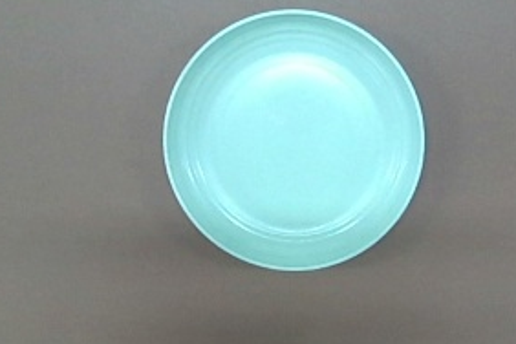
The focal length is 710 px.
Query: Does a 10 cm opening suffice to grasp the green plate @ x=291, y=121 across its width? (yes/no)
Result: no
